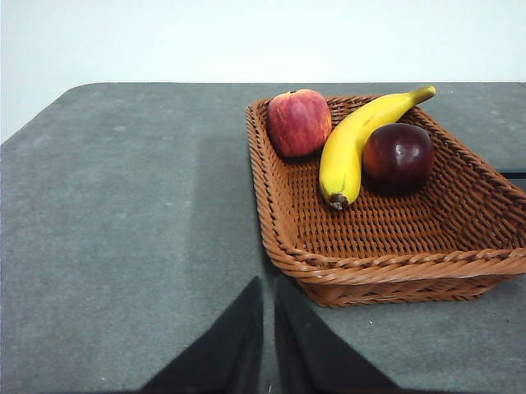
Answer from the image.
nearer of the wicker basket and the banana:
wicker basket
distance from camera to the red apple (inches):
15.0
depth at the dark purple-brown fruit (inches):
13.1
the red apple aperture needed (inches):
2.7
